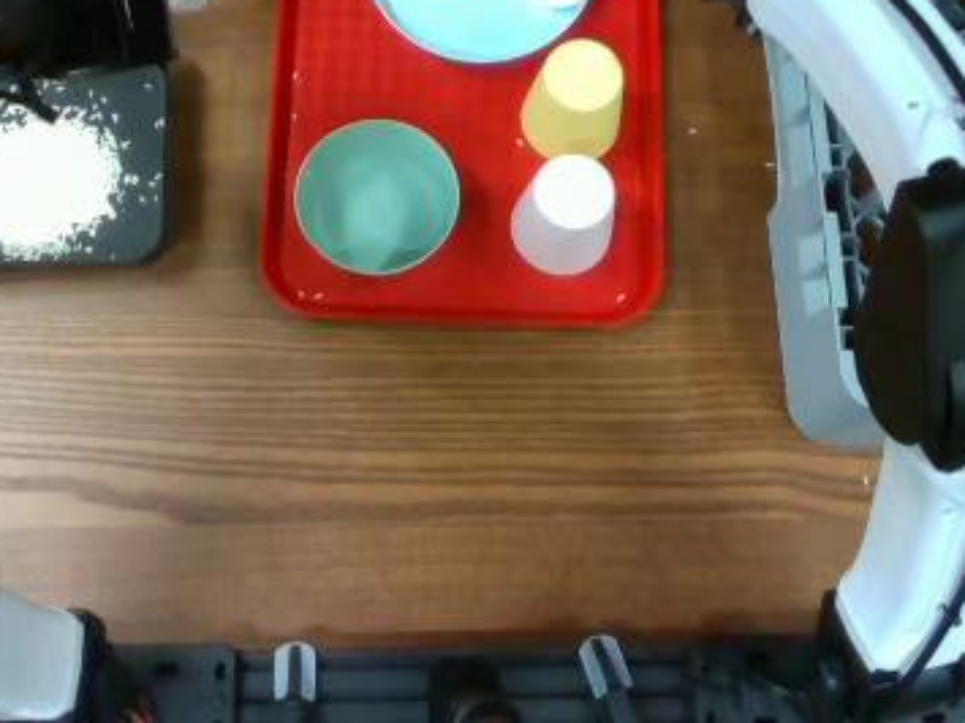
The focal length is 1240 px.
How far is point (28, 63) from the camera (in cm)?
63.8
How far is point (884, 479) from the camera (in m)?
0.61
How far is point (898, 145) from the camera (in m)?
0.52
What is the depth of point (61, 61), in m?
0.66
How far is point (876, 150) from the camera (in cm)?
55.0
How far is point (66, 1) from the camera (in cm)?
64.4
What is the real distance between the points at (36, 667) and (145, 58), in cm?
32.3
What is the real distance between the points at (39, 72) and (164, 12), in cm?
7.4
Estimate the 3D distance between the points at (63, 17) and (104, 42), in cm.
2.6
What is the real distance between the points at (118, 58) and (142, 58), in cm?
2.2
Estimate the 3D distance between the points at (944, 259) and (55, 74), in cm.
44.5
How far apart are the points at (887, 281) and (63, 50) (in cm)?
42.3
